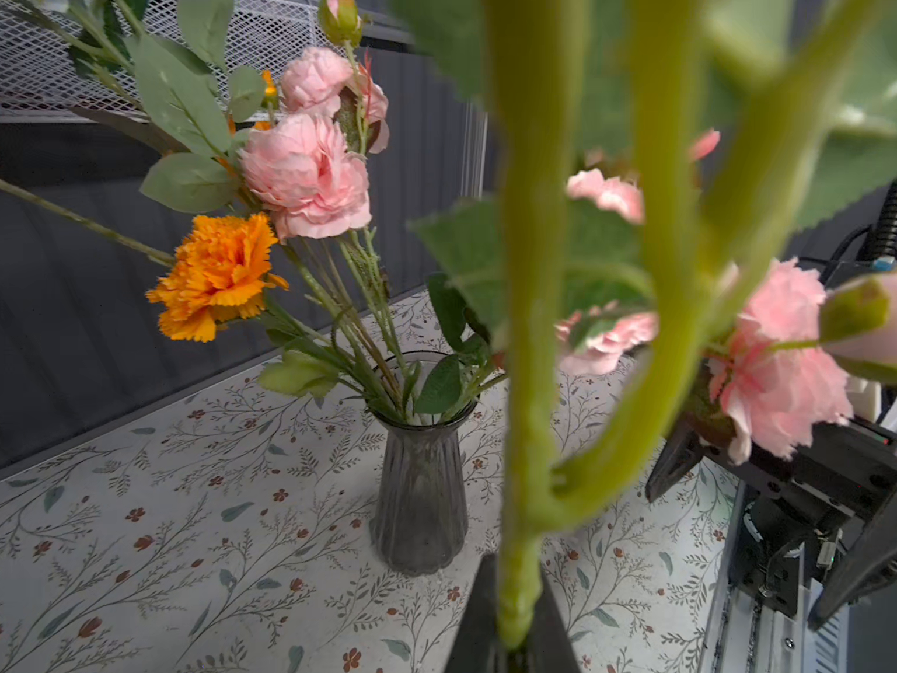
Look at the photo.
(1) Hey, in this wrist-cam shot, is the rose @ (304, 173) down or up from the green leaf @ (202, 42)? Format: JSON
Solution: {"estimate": "down"}
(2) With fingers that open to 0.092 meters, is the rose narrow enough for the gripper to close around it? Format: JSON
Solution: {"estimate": true}
